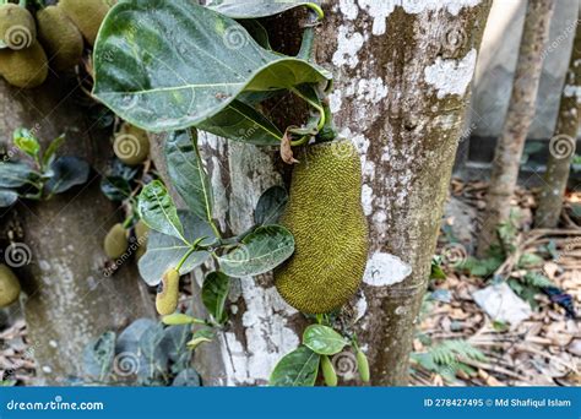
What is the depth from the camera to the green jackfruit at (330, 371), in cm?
67.9
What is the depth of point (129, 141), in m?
1.159
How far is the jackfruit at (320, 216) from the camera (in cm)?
51.4
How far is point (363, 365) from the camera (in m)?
0.676
